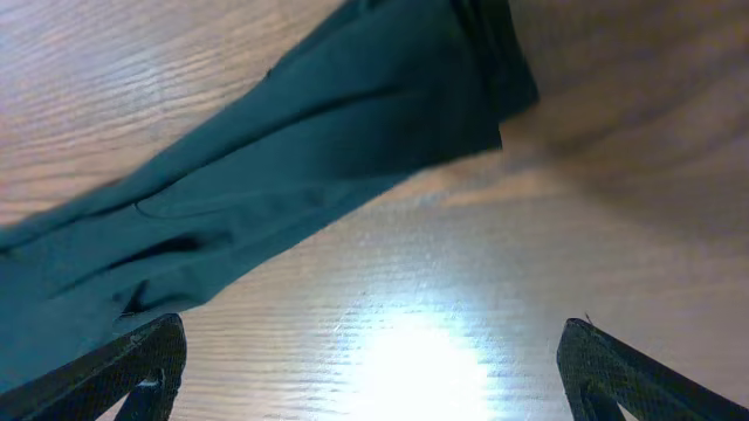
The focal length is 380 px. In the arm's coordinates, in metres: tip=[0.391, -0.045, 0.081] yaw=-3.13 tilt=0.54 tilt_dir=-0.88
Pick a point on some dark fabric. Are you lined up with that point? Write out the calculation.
Dark fabric: at (389, 95)
Spot straight below the gripper: (440, 279)
Gap right in the image ≈ -0.025 m
Gap up in the image ≈ 0.089 m
Image right, in the arm's axes = (cos(yaw), sin(yaw)) = (cos(-3.13), sin(-3.13)) = (-1.000, -0.012)
Image up, in the arm's axes = (-sin(yaw), cos(yaw)) = (0.012, -1.000)
Move = gap right × image right + gap up × image up = -0.025 × (-1.000, -0.012) + 0.089 × (0.012, -1.000) = (0.026, -0.089) m
Target = tip + move = (0.391, -0.045) + (0.026, -0.089) = (0.417, -0.134) m
Distance to move = √(0.026² + (-0.089)²) = 0.093 m
Lined up (within 0.02 m)? 0.093 ≥ 0.02, so no
